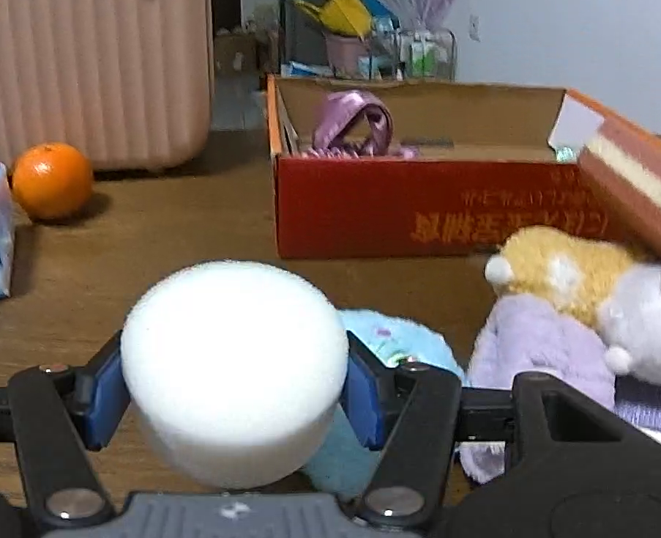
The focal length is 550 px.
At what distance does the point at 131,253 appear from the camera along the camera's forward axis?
347 millimetres

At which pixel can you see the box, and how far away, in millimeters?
[386,210], 339 millimeters

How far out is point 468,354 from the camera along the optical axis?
11.07 inches

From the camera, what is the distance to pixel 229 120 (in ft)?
10.071

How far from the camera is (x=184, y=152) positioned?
1.457ft

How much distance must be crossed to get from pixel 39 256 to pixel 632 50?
3.991ft

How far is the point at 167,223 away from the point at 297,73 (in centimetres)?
261.6

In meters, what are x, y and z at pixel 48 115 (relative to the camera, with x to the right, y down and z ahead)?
(-0.231, -0.125, 0.397)

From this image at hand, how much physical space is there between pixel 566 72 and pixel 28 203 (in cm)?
135.7

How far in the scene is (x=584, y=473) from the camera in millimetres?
68

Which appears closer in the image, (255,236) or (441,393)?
(441,393)

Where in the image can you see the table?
(167, 232)

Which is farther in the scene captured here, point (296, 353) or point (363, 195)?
point (363, 195)

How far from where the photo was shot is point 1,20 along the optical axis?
344mm

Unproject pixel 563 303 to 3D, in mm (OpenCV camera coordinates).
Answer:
(115, 19, 252)

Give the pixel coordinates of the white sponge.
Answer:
(233, 357)

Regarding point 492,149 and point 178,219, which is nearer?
point 178,219

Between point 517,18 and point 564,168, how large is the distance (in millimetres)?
1417

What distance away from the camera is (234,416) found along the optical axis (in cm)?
10.7

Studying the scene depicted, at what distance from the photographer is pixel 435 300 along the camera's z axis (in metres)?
0.323
